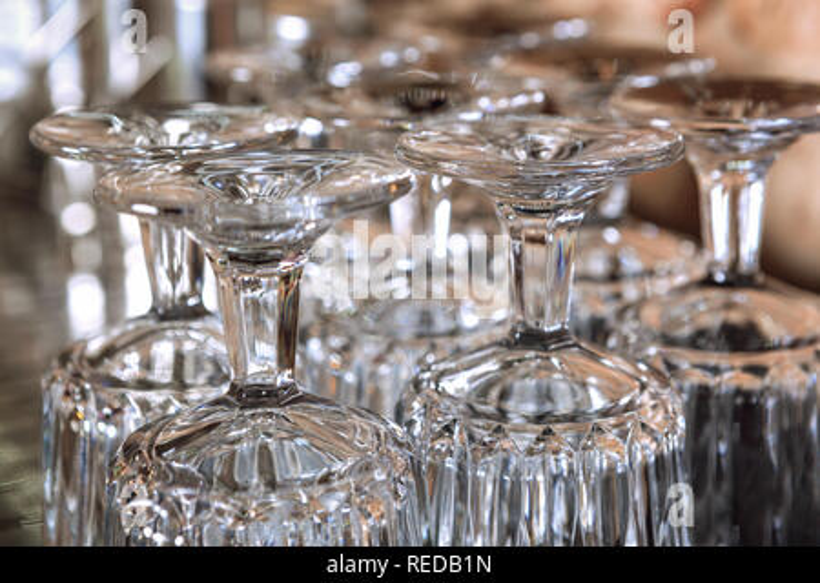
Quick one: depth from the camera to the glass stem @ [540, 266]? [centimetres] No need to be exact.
about 50 cm
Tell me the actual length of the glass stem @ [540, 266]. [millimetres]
about 33 mm
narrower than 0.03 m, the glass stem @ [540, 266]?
yep
